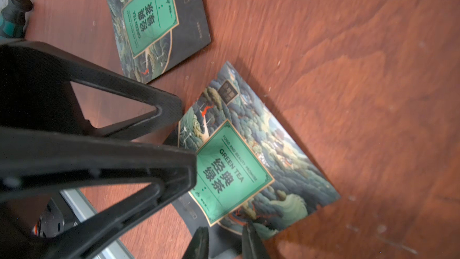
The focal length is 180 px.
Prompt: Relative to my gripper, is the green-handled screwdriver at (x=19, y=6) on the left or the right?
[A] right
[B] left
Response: [B]

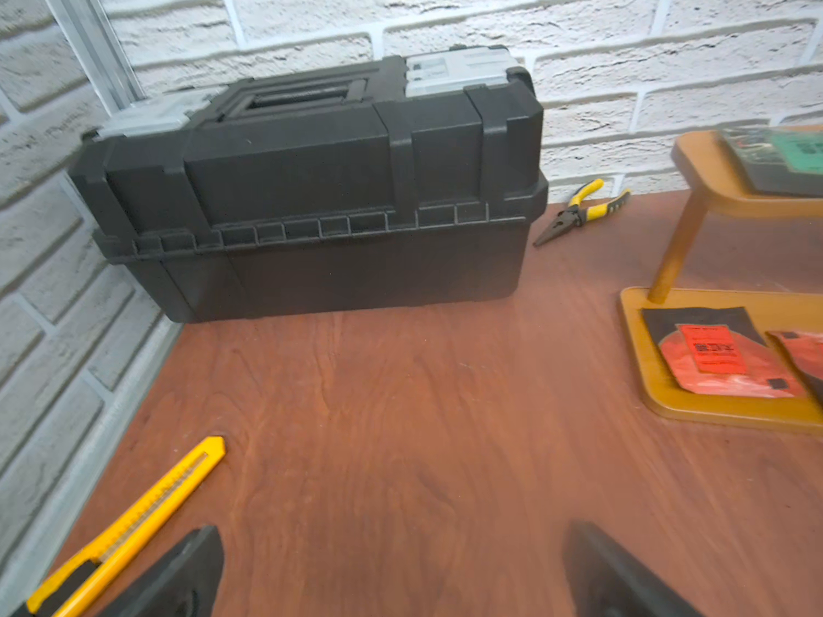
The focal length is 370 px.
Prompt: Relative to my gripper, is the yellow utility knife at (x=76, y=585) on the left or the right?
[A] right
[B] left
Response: [B]

